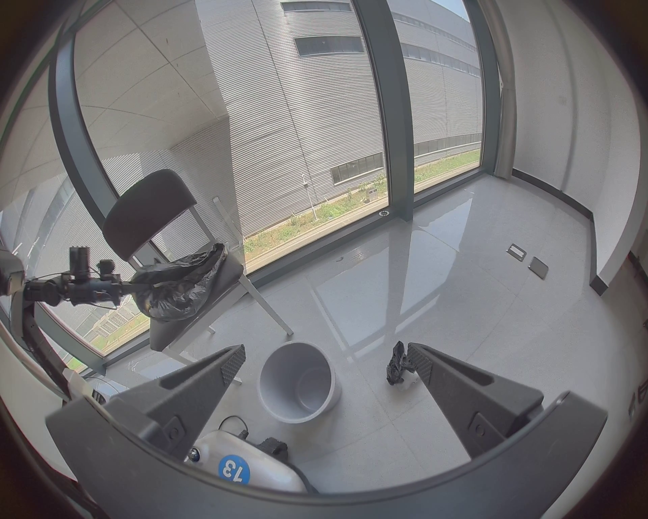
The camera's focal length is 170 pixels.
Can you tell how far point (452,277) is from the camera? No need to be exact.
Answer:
0.74 meters
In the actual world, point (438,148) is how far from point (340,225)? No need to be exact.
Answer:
1.07 meters
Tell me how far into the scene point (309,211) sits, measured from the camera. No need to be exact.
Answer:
1.00 meters
